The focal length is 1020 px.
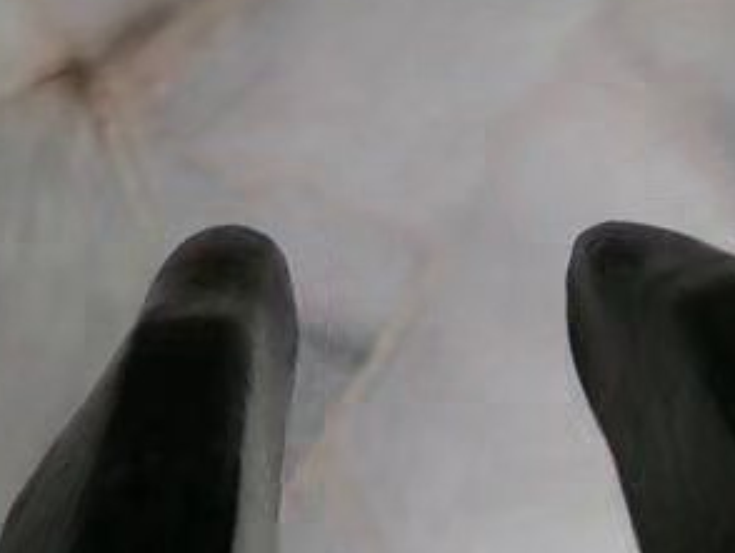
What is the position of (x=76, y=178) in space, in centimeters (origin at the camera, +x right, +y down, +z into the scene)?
(-19.3, -6.5, 65.1)

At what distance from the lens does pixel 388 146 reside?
0.654 m

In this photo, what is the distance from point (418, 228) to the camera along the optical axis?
2.123 feet

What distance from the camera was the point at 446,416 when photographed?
0.633 m

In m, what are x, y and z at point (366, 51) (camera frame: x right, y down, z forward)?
(0.000, -0.153, 0.665)

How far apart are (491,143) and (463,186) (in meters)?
0.034

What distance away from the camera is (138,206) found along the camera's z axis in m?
0.648

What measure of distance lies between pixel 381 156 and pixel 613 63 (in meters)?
0.169

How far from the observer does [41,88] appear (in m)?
0.665

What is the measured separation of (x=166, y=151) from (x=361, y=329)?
0.571 ft

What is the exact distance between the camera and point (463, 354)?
2.093 ft

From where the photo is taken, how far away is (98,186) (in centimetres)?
65.0

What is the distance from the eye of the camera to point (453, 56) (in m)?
0.664

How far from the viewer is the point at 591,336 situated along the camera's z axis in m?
0.097

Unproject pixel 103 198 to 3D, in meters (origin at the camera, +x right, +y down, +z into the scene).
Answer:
(-0.173, -0.052, 0.649)

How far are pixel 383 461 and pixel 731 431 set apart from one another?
57.1cm

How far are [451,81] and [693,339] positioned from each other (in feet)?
1.977
